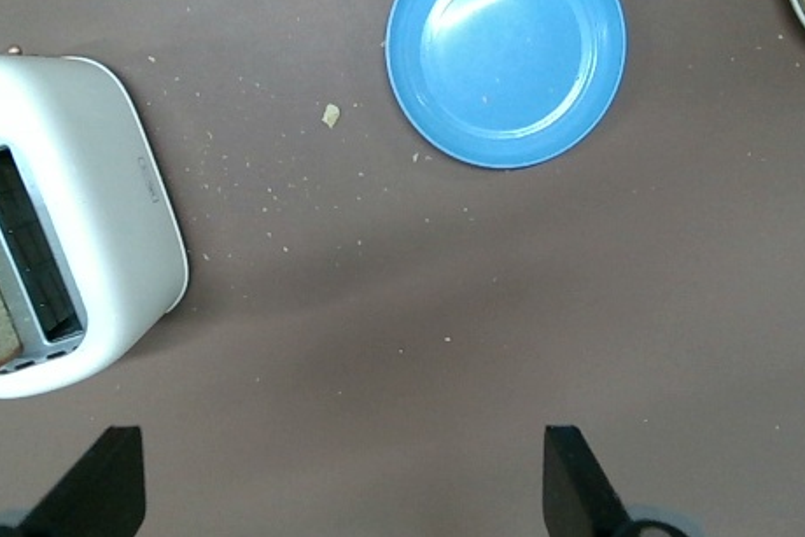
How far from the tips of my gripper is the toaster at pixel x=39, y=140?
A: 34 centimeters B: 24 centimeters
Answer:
A
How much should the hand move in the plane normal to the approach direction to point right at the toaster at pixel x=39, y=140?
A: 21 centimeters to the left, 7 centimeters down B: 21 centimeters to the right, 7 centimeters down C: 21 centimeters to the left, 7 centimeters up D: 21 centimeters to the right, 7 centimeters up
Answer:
C
